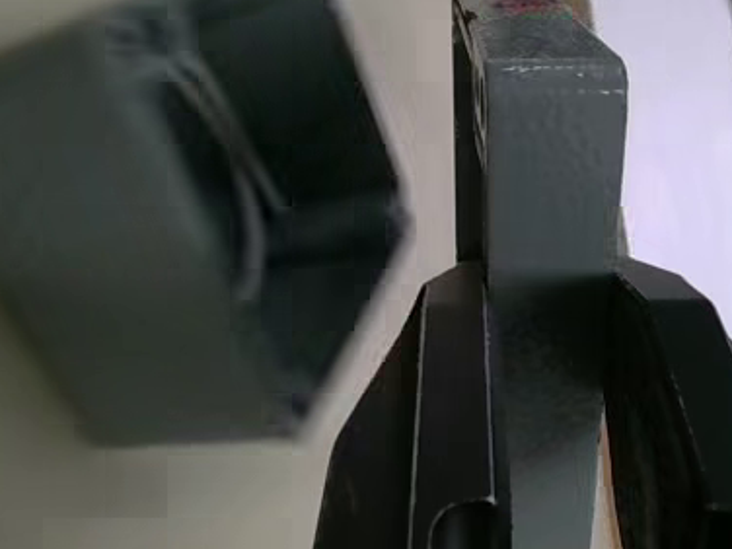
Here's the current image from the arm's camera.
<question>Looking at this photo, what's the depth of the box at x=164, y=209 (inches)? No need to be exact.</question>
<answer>Roughly 4 inches</answer>
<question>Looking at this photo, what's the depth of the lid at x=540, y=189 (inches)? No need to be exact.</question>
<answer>Roughly 3 inches</answer>
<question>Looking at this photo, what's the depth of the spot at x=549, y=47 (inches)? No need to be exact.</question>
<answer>Roughly 3 inches</answer>
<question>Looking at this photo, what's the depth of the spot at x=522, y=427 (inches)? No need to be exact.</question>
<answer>Roughly 4 inches</answer>
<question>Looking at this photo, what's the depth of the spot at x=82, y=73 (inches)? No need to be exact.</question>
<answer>Roughly 4 inches</answer>
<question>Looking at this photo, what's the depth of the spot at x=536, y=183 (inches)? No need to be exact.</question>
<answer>Roughly 3 inches</answer>
